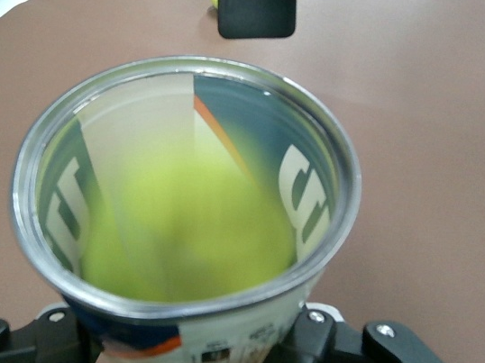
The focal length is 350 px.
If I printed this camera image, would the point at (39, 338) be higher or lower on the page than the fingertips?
Lower

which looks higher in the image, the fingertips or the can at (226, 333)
The fingertips

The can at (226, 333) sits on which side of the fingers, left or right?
Right

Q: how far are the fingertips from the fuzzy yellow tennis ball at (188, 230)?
3.0 centimetres

